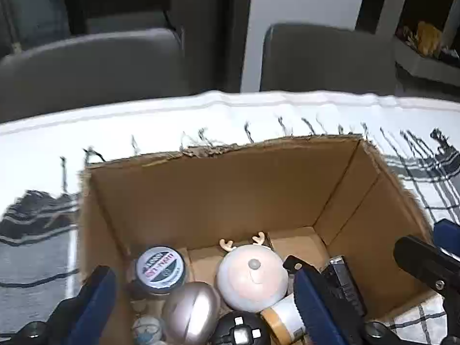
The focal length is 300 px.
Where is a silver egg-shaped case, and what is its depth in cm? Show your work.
Position in the image: (191, 315)
Opposite edges: (163, 306), (216, 324)
Size in the image = √((216 − 163)² + (324 − 306)²) = 56 px
Real size ≈ 4.8 cm
Distance = focal length × real size / size in the image = 300 × 4.8 / 56 = 25.7 cm
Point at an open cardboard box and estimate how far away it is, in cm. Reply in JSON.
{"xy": [218, 178], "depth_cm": 23.6}
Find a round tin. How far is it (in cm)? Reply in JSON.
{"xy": [159, 267], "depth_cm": 27.4}
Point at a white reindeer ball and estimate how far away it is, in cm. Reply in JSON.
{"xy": [251, 276], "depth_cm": 27.0}
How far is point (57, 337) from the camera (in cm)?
6.7
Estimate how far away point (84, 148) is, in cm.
42.7
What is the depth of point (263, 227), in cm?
31.6
